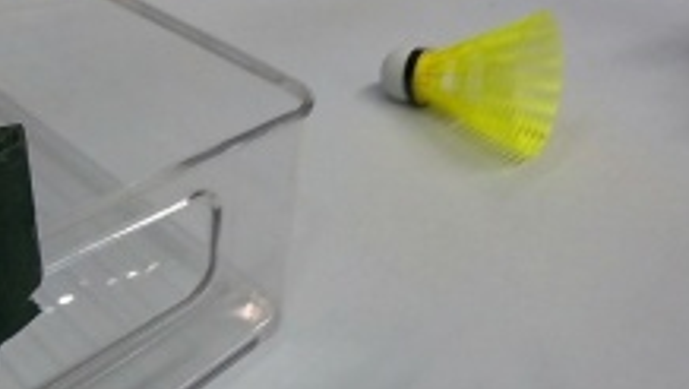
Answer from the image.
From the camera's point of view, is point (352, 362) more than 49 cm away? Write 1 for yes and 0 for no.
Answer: 0
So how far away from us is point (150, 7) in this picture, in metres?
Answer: Depth: 0.202 m.
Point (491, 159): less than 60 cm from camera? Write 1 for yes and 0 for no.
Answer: 1
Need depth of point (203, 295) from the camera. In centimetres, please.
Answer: Approximately 17.9 cm.
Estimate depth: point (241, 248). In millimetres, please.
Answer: Around 179 mm.
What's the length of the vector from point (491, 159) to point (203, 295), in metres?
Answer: Around 0.172 m, point to point.
